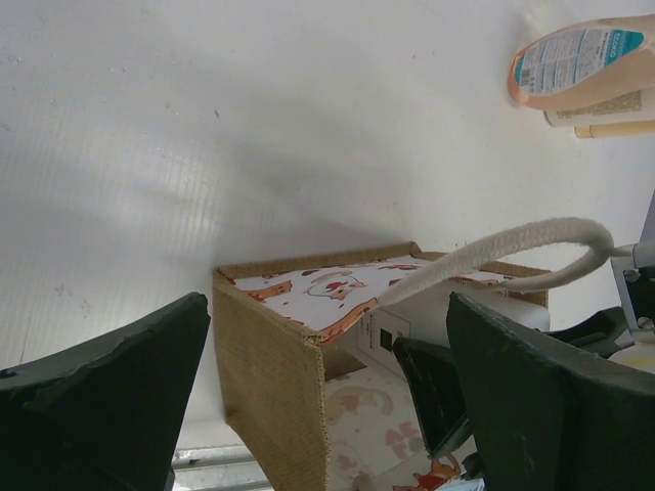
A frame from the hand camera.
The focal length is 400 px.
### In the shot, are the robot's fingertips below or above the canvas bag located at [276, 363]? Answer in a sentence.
In the shot, the robot's fingertips are above the canvas bag located at [276, 363].

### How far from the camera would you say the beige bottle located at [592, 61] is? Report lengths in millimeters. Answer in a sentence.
The distance between the lens and the beige bottle located at [592, 61] is 393 millimeters.

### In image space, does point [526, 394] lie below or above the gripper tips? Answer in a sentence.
In the shot, point [526, 394] is below the gripper tips.

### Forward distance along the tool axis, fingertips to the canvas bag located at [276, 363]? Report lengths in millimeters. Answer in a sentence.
The fingertips would come level with the canvas bag located at [276, 363] after a forward move of 20 millimeters.

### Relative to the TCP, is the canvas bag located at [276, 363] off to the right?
No

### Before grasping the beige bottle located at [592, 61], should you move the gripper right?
Yes

